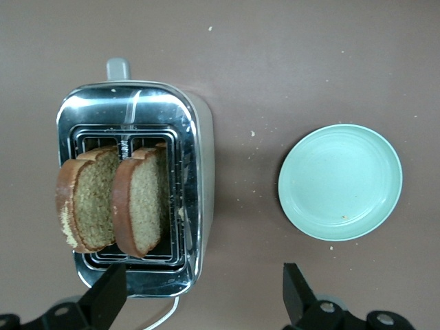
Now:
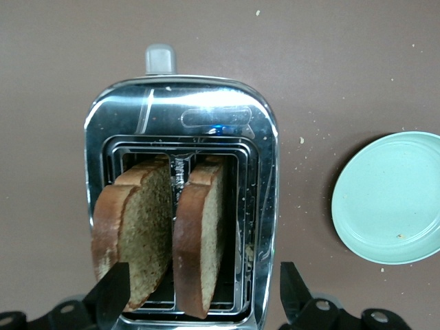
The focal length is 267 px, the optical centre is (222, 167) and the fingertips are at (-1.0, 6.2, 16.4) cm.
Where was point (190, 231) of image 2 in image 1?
[121, 188]
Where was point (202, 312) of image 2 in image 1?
[136, 251]
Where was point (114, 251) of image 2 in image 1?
[70, 203]
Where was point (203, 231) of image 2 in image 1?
[134, 190]
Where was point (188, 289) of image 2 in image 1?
[121, 229]
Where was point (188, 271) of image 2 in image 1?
[121, 216]
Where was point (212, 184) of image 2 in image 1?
[148, 159]
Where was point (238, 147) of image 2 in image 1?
[165, 132]
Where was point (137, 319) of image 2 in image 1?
[99, 267]
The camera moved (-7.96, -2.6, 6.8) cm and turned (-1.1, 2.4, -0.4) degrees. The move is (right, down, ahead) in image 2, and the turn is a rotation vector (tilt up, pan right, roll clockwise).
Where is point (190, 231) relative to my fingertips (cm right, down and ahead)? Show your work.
In image 1: (121, 188)
Lens distortion: small
With the camera's turn undone = (121, 188) rotated by (1.1, -2.4, 0.4) degrees = (108, 182)
Shift in x = 108 - 190 = -82 px
Pixels from centre = 108 - 222 = -114 px
Depth = (focal length * move right - pixels from centre * move ahead) / shift = (267 * (-7.96) - (-114) * 6.8) / (-82) = (-2125.32 - (-775.2)) / (-82) = -1350.12 / (-82) = 16.5 cm
Right of the camera = (x - centre x) * depth / focal length = (190 - 222) * 16.5 / 267 = -2.0 cm
Down from the camera = (y - centre y) * depth / focal length = (231 - 167) * 16.5 / 267 = 4.0 cm
From the fingertips = (right, down, depth) - fingertips = (-2.0, 4.0, 16.5) - (-1.0, 6.2, 16.4) = (-1.0, -2.2, 0.1) cm
Between the fingers? no
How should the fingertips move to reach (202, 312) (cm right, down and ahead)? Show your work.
In image 1: (136, 251)
Lens distortion: small
With the camera's turn undone = (136, 251) rotated by (1.1, -2.4, 0.4) degrees = (123, 246)
Shift in x = 123 - 202 = -79 px
Pixels from centre = 123 - 222 = -99 px
Depth = (focal length * move right - pixels from centre * move ahead) / shift = (267 * (-7.96) - (-99) * 6.8) / (-79) = (-2125.32 - (-673.2)) / (-79) = -1452.12 / (-79) = 18.4 cm
Right of the camera = (x - centre x) * depth / focal length = (202 - 222) * 18.4 / 267 = -1.4 cm
Down from the camera = (y - centre y) * depth / focal length = (312 - 167) * 18.4 / 267 = 10.0 cm
From the fingertips = (right, down, depth) - fingertips = (-1.4, 10.0, 18.4) - (-1.0, 6.2, 16.4) = (-0.4, 3.8, 2.0) cm
Between the fingers? no
